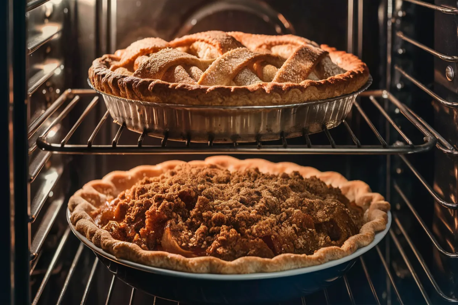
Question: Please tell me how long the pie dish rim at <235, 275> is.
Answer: 24.1 cm

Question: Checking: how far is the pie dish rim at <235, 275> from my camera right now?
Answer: 61.9 cm

